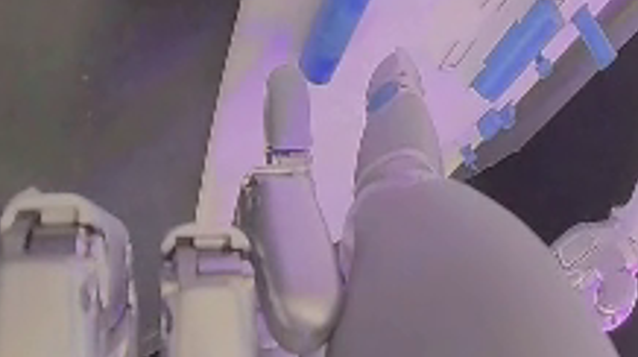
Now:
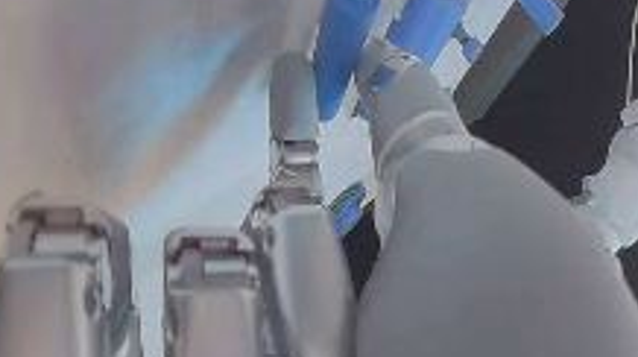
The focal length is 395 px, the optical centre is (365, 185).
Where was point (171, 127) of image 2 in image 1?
[374, 49]
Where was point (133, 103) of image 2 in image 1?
[369, 20]
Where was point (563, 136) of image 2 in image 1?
[591, 180]
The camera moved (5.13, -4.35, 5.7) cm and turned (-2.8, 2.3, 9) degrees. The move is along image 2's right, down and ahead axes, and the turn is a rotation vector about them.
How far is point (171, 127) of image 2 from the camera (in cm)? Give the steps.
Same point in image 1: (374, 49)
Lens distortion: too large to triangulate
Depth by eye ≈ 11.9 cm
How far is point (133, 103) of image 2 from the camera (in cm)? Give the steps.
Same point in image 1: (369, 20)
Lens distortion: too large to triangulate
Depth by eye ≈ 9.9 cm
